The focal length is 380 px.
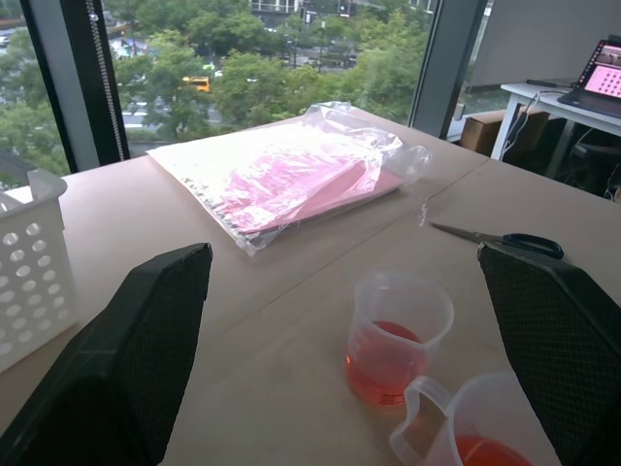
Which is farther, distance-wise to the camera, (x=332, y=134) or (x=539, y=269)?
(x=332, y=134)

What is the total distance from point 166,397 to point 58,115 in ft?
3.502

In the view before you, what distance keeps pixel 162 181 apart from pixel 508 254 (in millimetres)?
514

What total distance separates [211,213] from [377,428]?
0.306 meters

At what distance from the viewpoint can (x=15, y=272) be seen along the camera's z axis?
26.3 centimetres

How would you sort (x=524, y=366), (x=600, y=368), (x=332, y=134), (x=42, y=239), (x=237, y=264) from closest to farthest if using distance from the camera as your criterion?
(x=600, y=368)
(x=524, y=366)
(x=42, y=239)
(x=237, y=264)
(x=332, y=134)

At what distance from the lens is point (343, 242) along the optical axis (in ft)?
1.545

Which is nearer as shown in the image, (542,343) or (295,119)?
(542,343)

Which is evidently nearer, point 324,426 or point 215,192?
point 324,426

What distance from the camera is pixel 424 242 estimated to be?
1.621 ft

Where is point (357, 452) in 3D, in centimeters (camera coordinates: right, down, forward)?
(3.1, 15.1, 26.5)

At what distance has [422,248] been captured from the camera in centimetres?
48.4

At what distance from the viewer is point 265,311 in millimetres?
365

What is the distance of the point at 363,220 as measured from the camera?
0.516 metres

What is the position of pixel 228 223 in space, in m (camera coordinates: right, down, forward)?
(-0.098, -0.013, 0.451)

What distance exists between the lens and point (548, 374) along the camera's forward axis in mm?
72

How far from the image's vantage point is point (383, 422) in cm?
28.4

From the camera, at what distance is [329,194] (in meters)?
0.537

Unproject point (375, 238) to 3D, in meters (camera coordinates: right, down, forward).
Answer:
(0.080, 0.005, 0.486)

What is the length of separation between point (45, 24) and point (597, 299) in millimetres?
980

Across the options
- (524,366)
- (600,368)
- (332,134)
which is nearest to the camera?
(600,368)

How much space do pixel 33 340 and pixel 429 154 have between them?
2.093ft

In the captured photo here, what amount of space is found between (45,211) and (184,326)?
24.3 cm
